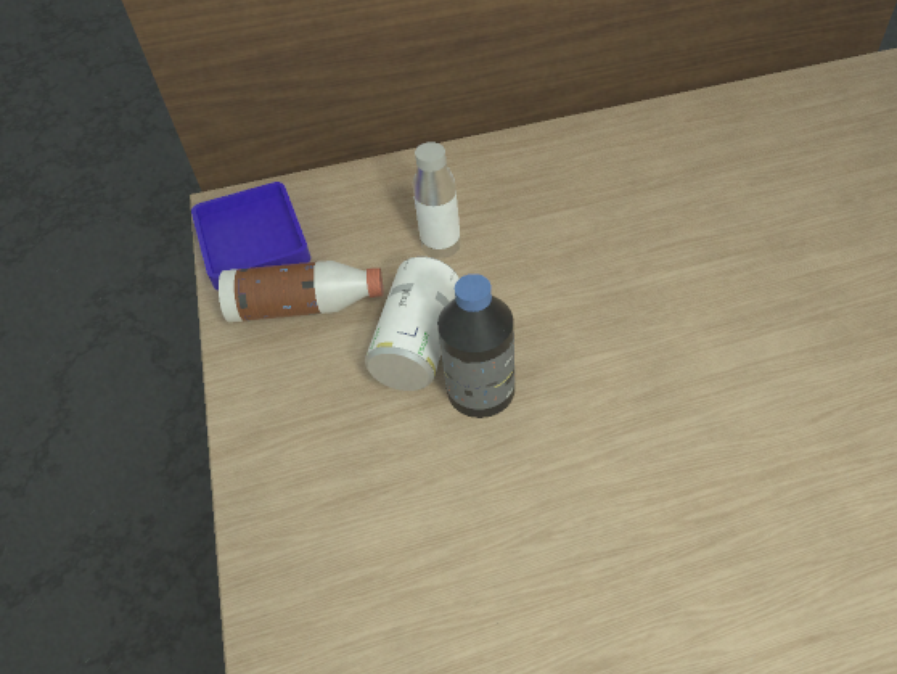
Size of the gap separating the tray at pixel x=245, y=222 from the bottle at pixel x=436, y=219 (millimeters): 122
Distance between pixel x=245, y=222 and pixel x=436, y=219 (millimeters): 240
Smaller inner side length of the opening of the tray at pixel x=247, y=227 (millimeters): 97
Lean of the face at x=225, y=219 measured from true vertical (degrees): 89
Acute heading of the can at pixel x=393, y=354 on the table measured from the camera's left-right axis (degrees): 77
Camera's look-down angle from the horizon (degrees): 52
